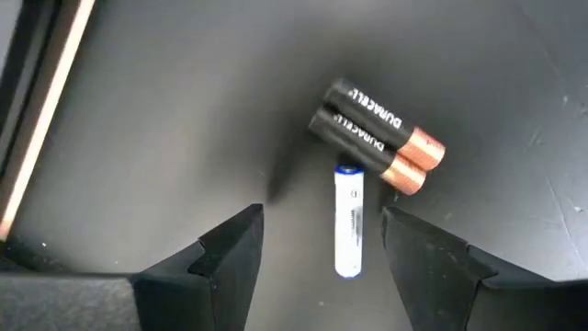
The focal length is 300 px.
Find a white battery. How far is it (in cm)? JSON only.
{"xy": [348, 221], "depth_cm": 10.6}
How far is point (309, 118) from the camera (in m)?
0.104
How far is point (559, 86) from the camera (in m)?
0.092
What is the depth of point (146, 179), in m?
0.119
